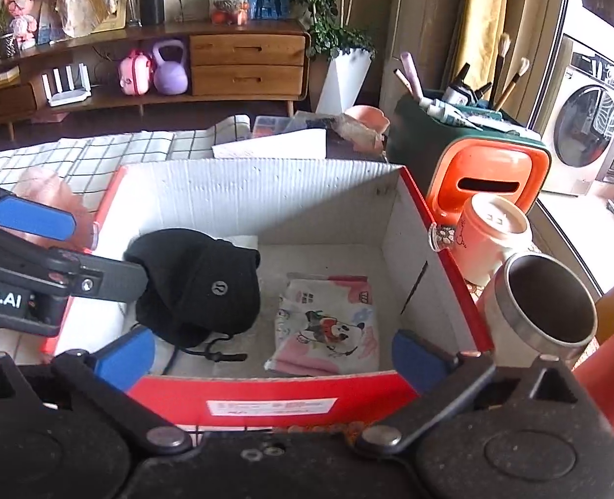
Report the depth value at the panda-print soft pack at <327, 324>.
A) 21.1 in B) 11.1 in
B)
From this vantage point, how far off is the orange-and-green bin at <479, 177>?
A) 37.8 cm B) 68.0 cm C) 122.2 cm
A)
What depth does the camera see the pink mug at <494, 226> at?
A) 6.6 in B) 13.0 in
B)
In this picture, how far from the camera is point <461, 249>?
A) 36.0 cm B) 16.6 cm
A)
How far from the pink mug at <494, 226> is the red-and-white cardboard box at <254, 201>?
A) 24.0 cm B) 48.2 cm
A)
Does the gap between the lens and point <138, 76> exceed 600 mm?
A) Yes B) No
A)
